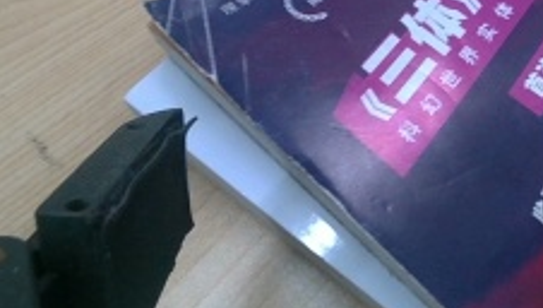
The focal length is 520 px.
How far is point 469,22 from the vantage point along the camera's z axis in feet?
0.453

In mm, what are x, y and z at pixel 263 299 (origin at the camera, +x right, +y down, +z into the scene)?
(-2, 38, 140)

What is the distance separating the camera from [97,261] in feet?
0.223

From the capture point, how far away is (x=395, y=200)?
0.387 feet

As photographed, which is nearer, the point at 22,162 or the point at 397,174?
the point at 397,174

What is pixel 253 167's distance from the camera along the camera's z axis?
13.7 cm

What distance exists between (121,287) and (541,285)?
0.085 metres

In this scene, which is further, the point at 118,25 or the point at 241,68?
the point at 118,25

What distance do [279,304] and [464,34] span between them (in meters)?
0.087

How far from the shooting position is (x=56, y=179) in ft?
0.541

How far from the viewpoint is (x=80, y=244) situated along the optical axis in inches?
2.65

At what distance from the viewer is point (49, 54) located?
187 mm

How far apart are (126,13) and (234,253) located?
0.325ft

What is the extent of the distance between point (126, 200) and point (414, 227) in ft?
0.219

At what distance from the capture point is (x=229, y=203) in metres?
0.153

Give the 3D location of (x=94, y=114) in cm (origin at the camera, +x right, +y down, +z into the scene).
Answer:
(-5.7, -1.3, 17.3)

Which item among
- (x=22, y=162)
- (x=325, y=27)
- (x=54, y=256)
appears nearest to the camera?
(x=54, y=256)

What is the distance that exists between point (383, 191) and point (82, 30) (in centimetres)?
12.8

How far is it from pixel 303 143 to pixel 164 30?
5.0 cm

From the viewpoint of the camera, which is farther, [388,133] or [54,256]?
[388,133]

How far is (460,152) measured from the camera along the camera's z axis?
0.122 meters

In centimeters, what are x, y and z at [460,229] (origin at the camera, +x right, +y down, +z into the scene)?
(4.2, 1.7, 11.4)

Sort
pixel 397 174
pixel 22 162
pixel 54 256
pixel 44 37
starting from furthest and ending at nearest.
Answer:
pixel 44 37 → pixel 22 162 → pixel 397 174 → pixel 54 256
